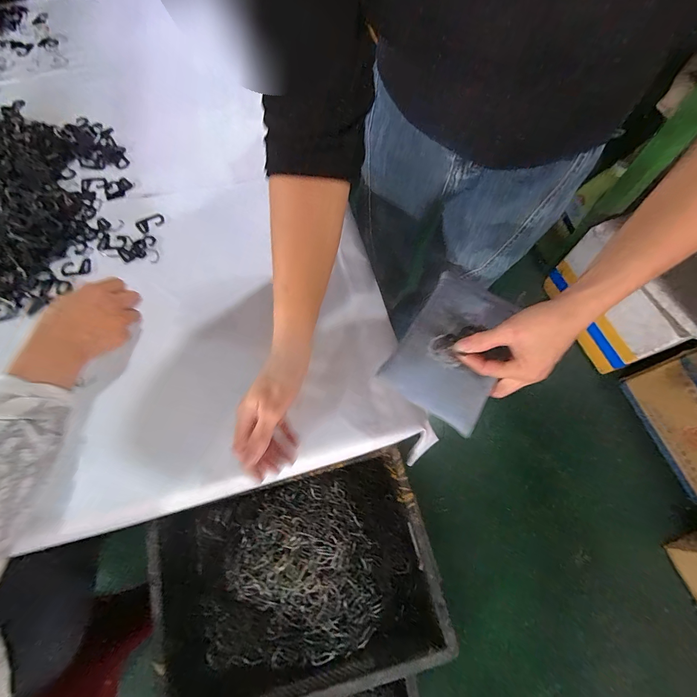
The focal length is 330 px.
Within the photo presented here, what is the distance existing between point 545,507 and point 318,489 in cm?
93.0

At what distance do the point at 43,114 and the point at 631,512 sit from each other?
171.8cm

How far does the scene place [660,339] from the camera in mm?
858

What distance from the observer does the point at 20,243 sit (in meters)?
0.48

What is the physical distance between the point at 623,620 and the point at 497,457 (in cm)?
50.7

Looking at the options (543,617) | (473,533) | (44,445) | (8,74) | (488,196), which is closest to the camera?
(44,445)

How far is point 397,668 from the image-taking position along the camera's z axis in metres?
0.38

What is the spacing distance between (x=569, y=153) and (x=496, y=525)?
112.4 centimetres

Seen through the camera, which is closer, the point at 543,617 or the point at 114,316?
the point at 114,316

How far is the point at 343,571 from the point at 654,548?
1039 mm

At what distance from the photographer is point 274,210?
324 mm

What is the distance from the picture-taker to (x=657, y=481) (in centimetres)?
96.2

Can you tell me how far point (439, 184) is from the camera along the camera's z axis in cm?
47.0

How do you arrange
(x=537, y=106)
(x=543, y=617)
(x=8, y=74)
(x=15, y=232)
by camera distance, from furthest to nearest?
1. (x=543, y=617)
2. (x=8, y=74)
3. (x=15, y=232)
4. (x=537, y=106)

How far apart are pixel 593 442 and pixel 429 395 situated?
103.1 centimetres

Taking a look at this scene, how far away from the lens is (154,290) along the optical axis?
0.49 m

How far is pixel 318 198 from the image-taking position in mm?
315

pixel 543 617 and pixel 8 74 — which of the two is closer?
pixel 8 74

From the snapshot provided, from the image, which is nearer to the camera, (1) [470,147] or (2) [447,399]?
(2) [447,399]

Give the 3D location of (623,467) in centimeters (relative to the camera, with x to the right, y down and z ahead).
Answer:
(83.5, 36.1, 100.5)

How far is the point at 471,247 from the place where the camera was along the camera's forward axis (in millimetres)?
490

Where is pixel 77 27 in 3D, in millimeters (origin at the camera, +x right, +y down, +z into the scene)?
(-623, -738, 760)

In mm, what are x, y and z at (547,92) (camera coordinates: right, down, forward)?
(215, -276, 357)
